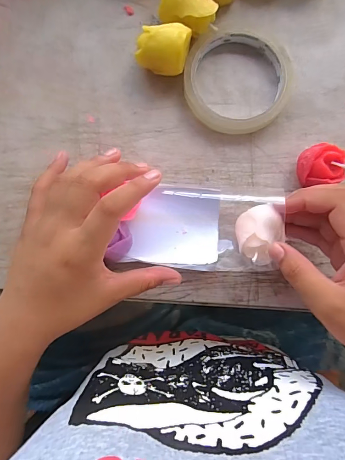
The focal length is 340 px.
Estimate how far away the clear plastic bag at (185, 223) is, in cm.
27.0
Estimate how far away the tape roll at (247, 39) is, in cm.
29.2
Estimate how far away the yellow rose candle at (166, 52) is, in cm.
28.3
